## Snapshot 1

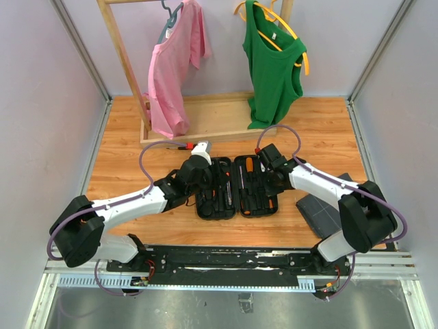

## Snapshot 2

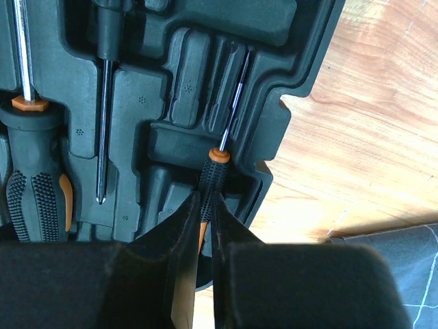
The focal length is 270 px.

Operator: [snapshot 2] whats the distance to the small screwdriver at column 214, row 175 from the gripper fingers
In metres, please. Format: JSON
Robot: {"value_m": 0.016}
